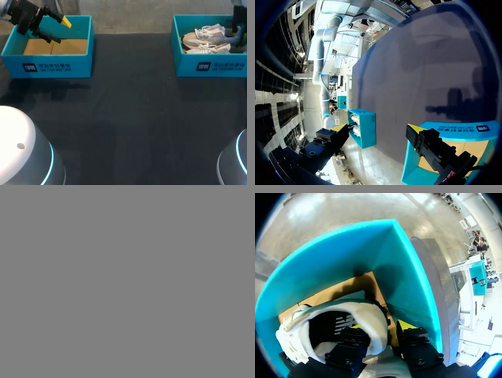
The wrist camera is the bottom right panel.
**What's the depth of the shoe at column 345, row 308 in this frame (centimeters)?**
Maybe 8.5 centimeters.

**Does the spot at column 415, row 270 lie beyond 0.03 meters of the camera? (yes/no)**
Yes

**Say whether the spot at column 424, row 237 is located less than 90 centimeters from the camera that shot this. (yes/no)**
No

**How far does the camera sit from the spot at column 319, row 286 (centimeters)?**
I'd say 12.8 centimeters.

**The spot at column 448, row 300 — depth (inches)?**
The camera is 10.0 inches from the spot at column 448, row 300.

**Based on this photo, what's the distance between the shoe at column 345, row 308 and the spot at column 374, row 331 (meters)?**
They're about 0.041 meters apart.

